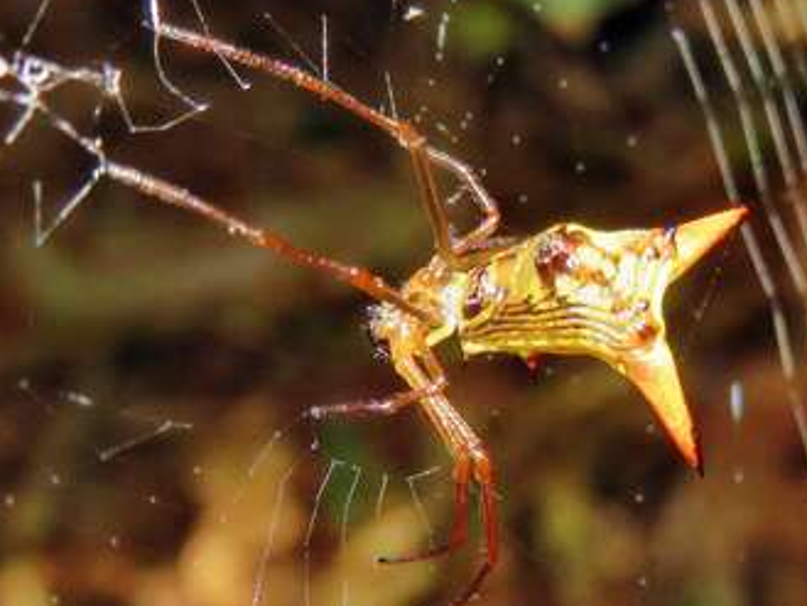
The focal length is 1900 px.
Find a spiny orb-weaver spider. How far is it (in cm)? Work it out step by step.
Position in the image: (481, 298)
Opposite edges: (104, 160), (697, 440)
Apparent size = sqrt((697 - 104)^2 + (440 - 160)^2) = 656 px
Physical size: about 1.7 cm
Depth = focal length * physical size / apparent size = 1900 * 1.7 / 656 = 4.9 cm
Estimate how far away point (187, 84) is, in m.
0.060
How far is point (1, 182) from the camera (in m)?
0.061
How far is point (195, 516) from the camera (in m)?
0.065
